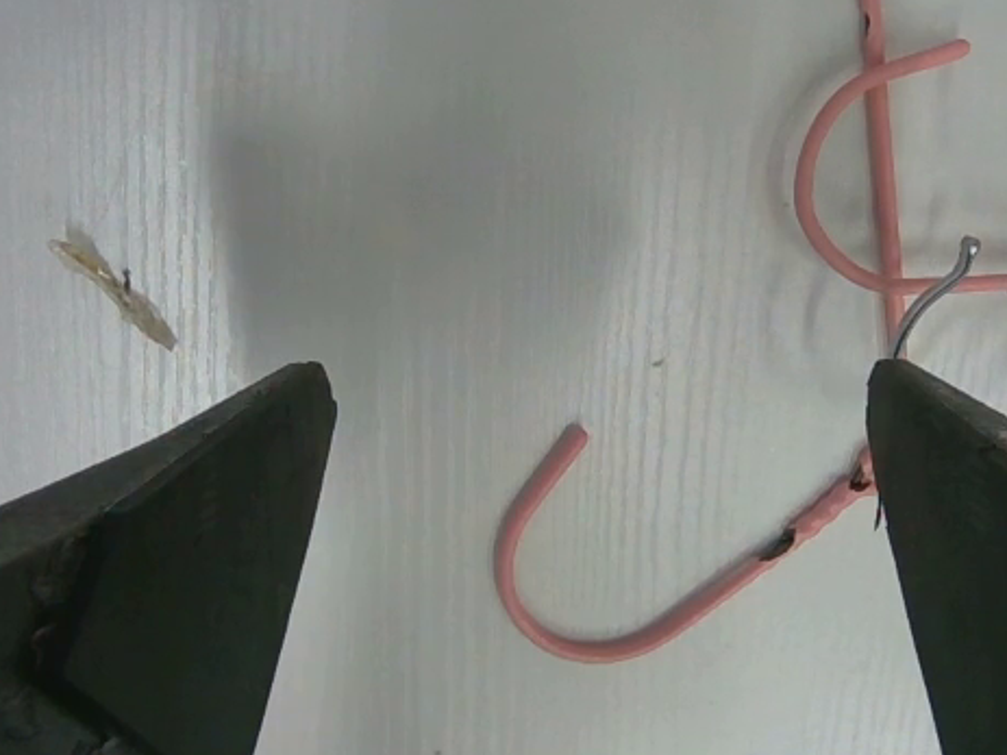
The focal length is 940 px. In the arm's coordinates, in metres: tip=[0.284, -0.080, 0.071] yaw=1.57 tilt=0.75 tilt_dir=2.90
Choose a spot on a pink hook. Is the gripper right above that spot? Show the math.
Pink hook: pixel (607, 651)
Spot straight below the gripper: (537, 303)
Error right in the picture ≈ 0.016 m
Error up in the picture ≈ -0.090 m
Picture right, in the arm's axes = (cos(yaw), sin(yaw)) = (cos(1.57), sin(1.57)) = (0.001, 1.000)
Picture up, in the arm's axes = (-sin(yaw), cos(yaw)) = (-1.000, 0.001)
Move = error right × picture right + error up × picture up = 0.016 × (0.001, 1.000) + (-0.090) × (-1.000, 0.001) = (0.090, 0.016) m
Goal = tip + move = (0.284, -0.080) + (0.090, 0.016) = (0.374, -0.064) m
Length of the move = √(0.090² + 0.016²) = 0.091 m
Lined up (within 0.02 m)? 0.091 ≥ 0.02, so no
